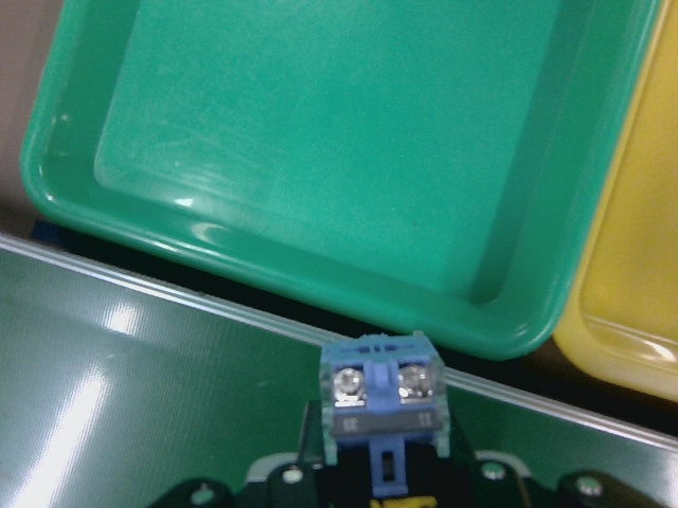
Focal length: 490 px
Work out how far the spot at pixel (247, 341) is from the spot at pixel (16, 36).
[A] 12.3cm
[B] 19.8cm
[B]

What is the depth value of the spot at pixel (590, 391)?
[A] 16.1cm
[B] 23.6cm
[B]

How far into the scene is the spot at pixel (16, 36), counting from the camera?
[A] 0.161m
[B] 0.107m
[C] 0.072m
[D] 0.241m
[D]

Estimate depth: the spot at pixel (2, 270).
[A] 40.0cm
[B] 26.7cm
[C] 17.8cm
[C]

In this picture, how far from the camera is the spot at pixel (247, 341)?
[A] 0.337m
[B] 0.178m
[B]

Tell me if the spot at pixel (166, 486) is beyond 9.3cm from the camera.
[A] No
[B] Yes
[B]

